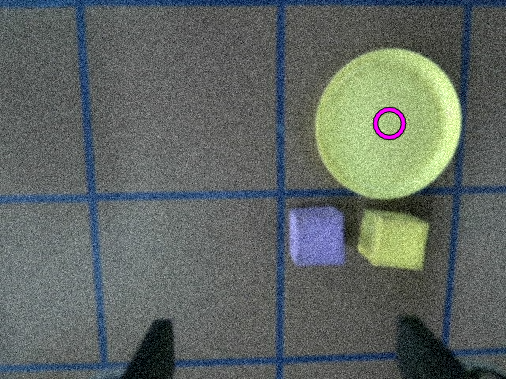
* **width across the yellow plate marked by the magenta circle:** 18 cm.
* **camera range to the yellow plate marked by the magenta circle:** 47 cm.
